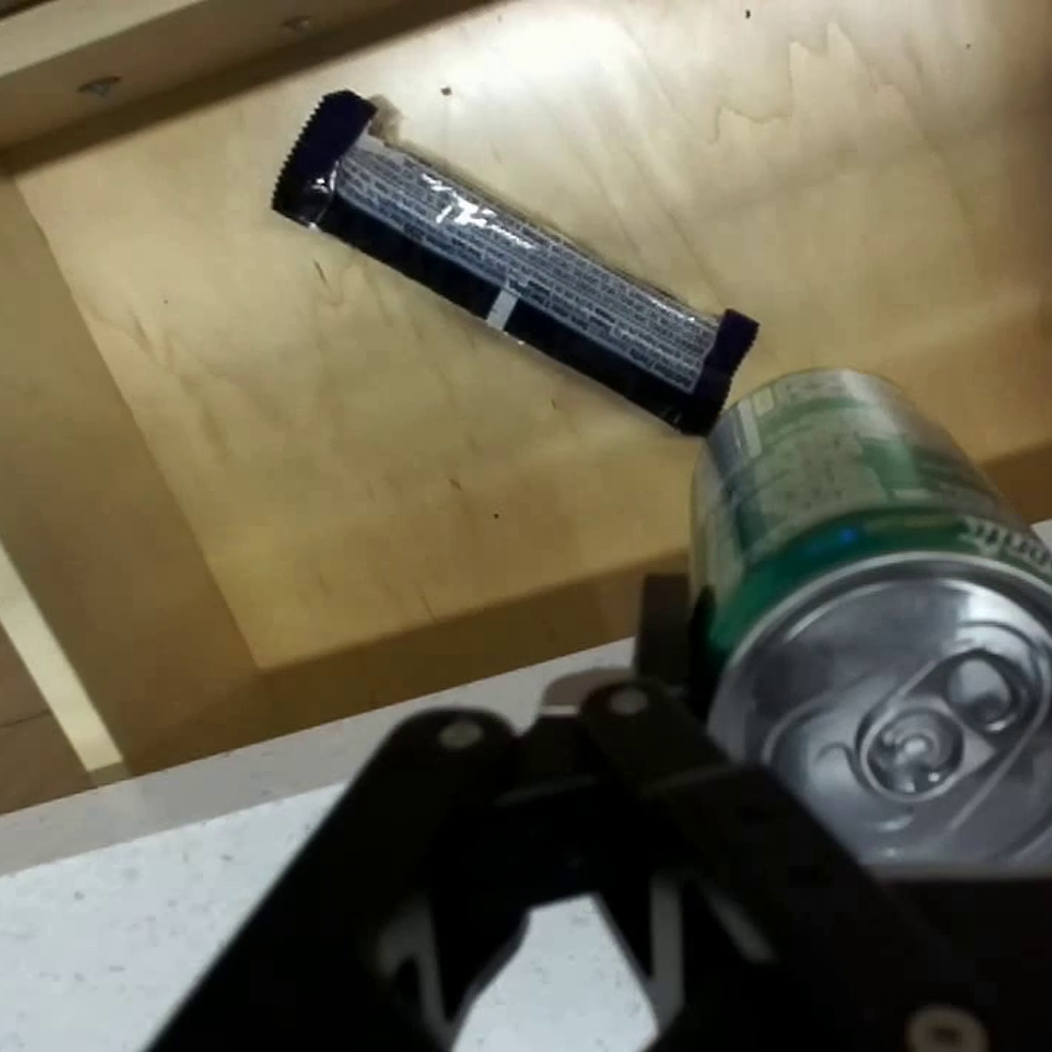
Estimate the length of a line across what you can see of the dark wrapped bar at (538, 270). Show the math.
Actual span ≈ 15.7 cm
Endpoints: (296, 139), (734, 377)
Apparent span = sqrt((734 - 296)^2 + (377 - 139)^2) = 498 px
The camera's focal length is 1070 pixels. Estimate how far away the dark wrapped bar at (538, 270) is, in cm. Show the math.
Distance from the camera = focal length * actual span / apparent span = 1070 * 15.7 / 498 = 33.7 cm
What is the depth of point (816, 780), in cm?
14.1
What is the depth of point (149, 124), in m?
0.349
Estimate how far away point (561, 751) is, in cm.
12.3
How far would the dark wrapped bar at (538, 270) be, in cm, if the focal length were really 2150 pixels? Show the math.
Distance from the camera = focal length * actual span / apparent span = 2150 * 15.7 / 498 = 67.8 cm
